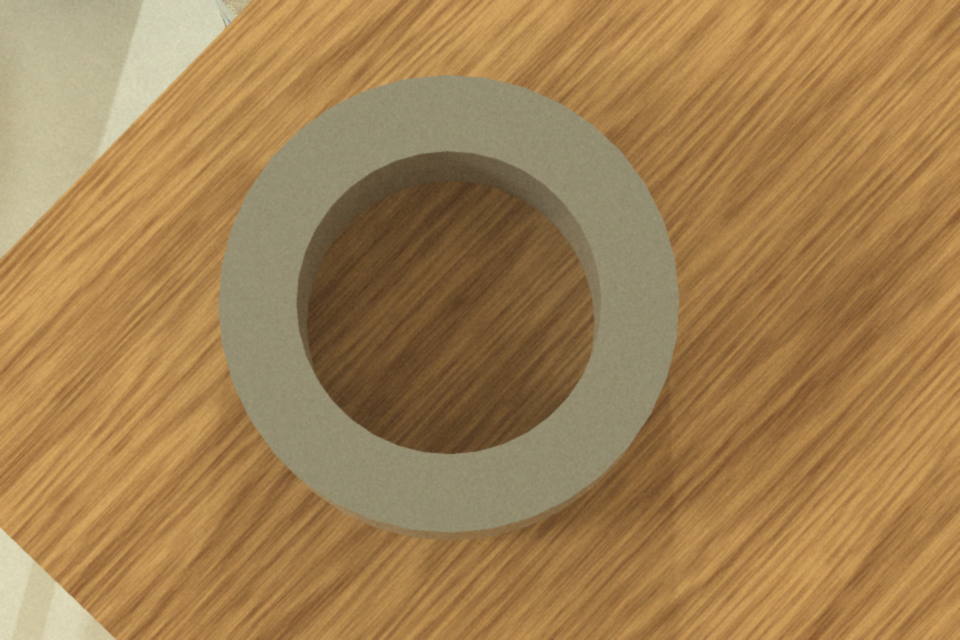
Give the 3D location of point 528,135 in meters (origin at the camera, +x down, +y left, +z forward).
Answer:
(-0.046, -0.012, 0.785)

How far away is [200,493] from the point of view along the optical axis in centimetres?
82.3

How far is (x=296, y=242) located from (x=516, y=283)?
73 millimetres

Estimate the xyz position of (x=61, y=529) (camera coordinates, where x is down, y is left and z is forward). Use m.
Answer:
(0.055, 0.110, 0.822)

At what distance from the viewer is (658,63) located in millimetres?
836

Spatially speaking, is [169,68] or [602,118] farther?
[169,68]

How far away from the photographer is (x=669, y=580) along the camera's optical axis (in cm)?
82.0

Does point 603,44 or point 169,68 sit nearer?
point 603,44

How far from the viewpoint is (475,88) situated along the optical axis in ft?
2.58

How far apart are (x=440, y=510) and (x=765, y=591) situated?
0.325ft

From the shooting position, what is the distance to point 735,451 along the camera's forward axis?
824mm

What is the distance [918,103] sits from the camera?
32.86 inches

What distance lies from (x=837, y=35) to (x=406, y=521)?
181 mm

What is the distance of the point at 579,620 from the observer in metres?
0.82

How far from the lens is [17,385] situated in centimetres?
82.6

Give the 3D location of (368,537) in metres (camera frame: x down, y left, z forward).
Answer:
(0.057, 0.029, 0.822)

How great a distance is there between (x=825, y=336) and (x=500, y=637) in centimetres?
11.7

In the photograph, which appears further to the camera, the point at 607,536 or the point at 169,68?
the point at 169,68

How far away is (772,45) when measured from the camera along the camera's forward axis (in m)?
0.84

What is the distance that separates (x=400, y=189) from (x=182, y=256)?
6.0 centimetres

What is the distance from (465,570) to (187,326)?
0.10m
